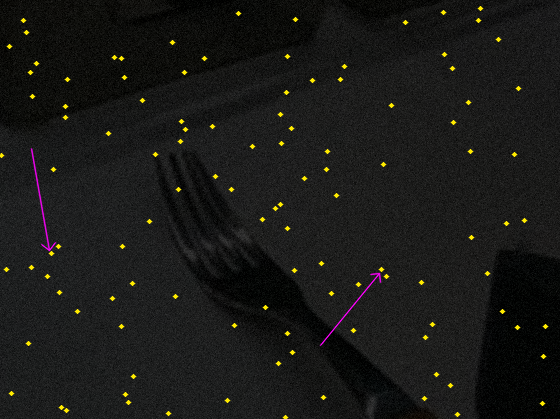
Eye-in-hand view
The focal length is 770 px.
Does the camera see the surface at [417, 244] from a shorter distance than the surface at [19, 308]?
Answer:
no
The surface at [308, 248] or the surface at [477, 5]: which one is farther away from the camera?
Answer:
the surface at [477, 5]
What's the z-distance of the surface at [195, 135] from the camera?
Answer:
10 in
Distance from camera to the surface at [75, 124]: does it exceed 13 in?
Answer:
no
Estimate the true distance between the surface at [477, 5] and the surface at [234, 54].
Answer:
6 in
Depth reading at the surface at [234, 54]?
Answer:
12 in
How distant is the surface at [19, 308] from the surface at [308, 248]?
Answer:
4 in
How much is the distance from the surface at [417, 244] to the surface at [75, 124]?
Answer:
5 in
